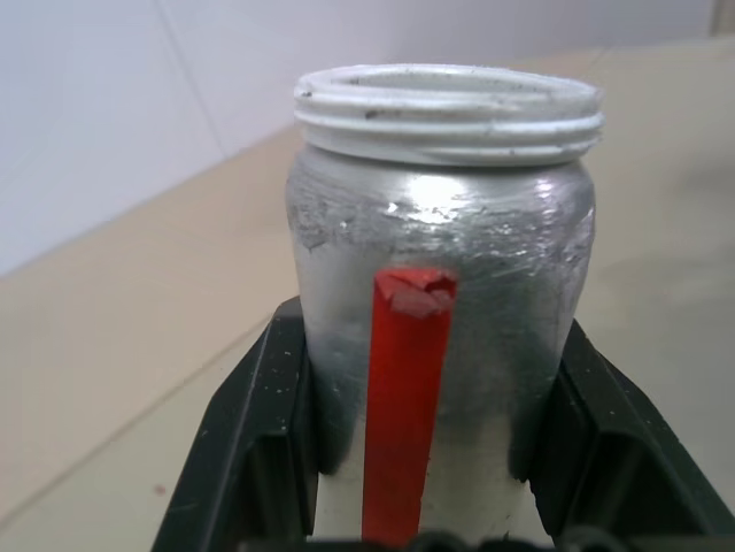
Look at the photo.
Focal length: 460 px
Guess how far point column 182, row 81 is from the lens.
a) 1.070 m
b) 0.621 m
b
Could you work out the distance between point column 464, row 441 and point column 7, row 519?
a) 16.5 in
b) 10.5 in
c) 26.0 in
b
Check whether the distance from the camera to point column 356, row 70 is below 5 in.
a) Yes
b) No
a
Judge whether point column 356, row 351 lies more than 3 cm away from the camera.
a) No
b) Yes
b
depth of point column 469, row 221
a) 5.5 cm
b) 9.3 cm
a
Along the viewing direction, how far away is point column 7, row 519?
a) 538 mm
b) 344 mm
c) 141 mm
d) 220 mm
d
